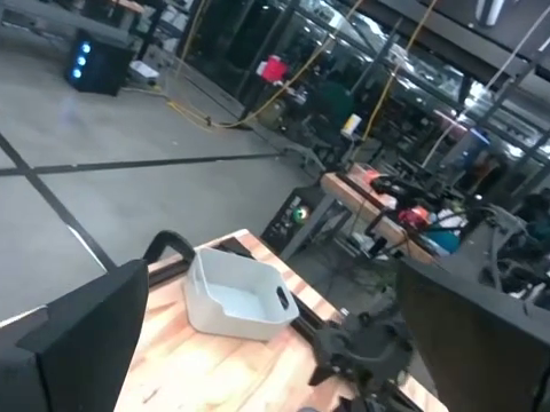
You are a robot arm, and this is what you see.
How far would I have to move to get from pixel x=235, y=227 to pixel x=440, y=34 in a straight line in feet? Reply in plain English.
The Euclidean distance from pixel x=235, y=227 to pixel x=440, y=34 measures 11.0 feet.
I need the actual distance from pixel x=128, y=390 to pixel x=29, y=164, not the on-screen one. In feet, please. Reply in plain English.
Taking depth into account, pixel x=128, y=390 and pixel x=29, y=164 are 6.9 feet apart.
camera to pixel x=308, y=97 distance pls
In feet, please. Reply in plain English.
Seen from the camera, pixel x=308, y=97 lies at a depth of 15.2 feet.
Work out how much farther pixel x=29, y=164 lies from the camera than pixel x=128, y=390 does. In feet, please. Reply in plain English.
The extra depth of pixel x=29, y=164 over pixel x=128, y=390 is 5.3 feet.
